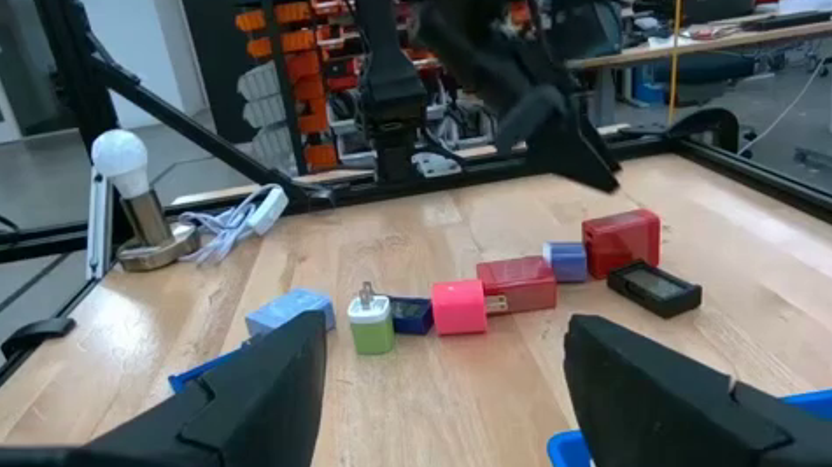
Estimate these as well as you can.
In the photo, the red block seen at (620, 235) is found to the right of the gripper.
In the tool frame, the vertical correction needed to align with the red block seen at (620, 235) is 10.4cm down.
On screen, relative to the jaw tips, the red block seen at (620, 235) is higher.
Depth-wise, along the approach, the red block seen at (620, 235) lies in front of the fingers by 33.0cm.
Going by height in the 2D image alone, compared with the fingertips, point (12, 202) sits higher.
